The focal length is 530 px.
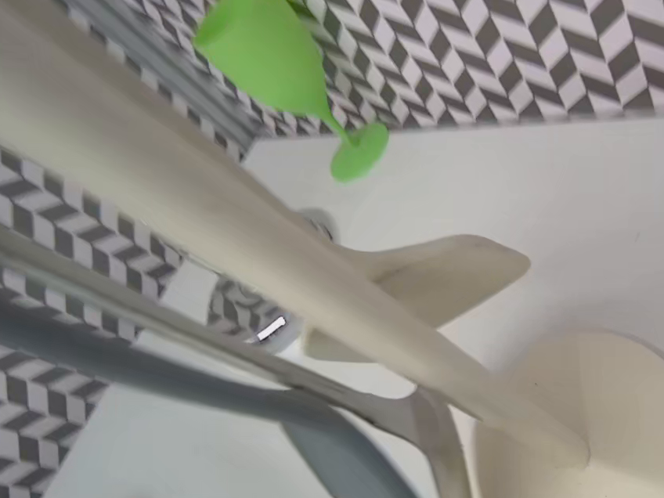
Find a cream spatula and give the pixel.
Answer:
(448,271)

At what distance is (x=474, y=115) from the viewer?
1.558ft

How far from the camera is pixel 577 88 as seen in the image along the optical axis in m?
0.38

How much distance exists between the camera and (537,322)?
1.075 ft

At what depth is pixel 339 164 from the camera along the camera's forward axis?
569 mm

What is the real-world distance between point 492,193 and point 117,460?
43.5cm

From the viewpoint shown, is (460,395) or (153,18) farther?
(153,18)

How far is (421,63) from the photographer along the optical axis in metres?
0.46

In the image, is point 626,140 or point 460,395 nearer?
point 460,395

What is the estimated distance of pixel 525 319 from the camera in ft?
1.10

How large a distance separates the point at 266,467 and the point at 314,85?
31.6cm

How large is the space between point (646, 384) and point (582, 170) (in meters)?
0.16

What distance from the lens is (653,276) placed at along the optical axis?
0.29 m

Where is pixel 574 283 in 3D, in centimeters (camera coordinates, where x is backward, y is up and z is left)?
(-32.5, -2.2, -16.3)

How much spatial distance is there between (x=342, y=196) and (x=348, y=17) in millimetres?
153

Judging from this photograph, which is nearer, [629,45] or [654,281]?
[654,281]

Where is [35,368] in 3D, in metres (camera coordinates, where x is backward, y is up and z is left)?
(-0.666, -0.126, 0.312)

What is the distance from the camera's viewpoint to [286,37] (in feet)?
1.58
